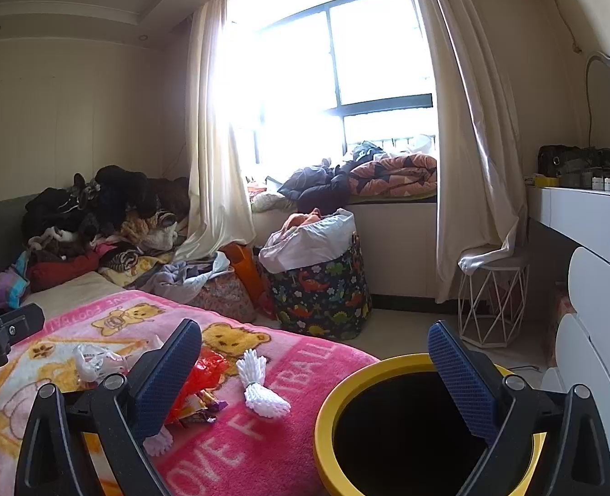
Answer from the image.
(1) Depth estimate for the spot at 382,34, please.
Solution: 182.8 centimeters
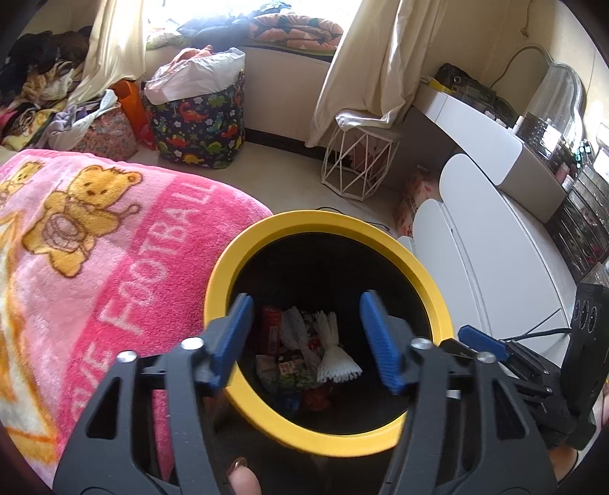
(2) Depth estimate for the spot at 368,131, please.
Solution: 95.7 centimeters
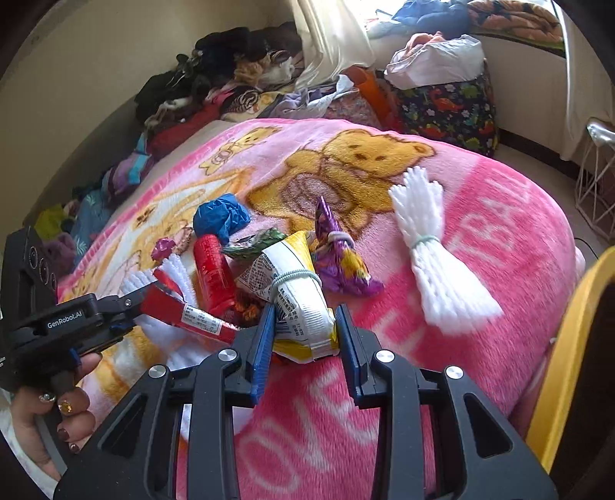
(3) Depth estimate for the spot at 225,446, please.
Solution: 4.1 centimeters
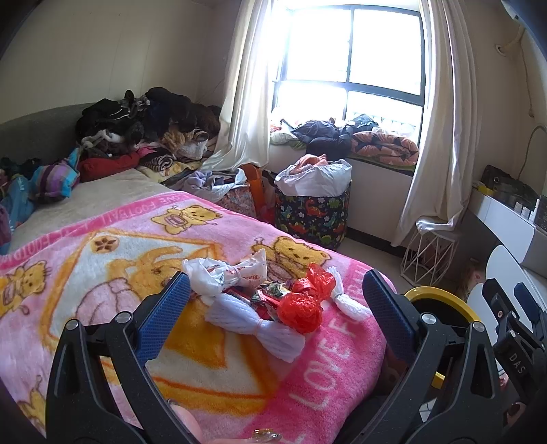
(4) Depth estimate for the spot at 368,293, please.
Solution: 10.1 centimeters
